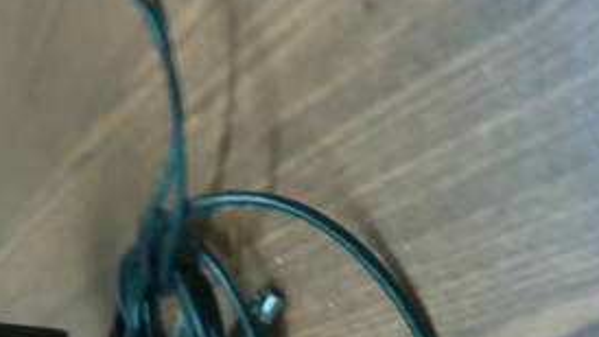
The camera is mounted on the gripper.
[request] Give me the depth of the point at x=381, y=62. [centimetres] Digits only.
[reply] 24
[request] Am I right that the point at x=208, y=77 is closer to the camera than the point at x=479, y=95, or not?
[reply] No.
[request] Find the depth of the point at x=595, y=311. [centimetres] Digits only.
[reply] 20
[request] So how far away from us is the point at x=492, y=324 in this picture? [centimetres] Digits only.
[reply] 22
